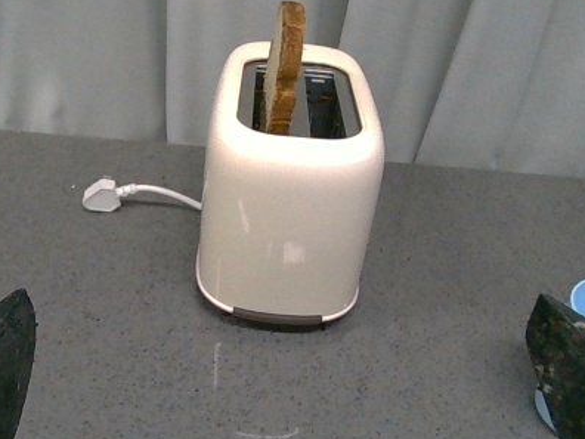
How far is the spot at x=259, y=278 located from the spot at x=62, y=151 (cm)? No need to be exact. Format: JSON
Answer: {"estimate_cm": 36}
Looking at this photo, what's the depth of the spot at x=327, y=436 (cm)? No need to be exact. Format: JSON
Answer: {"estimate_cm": 41}
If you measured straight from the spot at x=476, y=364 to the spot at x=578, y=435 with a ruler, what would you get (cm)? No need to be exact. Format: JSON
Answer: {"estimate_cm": 41}
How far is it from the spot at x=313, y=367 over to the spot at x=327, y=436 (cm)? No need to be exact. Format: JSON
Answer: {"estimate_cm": 6}
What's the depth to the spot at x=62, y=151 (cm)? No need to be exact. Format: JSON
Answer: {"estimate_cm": 68}
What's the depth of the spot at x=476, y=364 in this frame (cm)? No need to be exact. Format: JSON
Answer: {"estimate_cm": 48}
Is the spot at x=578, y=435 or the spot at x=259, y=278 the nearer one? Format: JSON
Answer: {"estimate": "spot at x=578, y=435"}
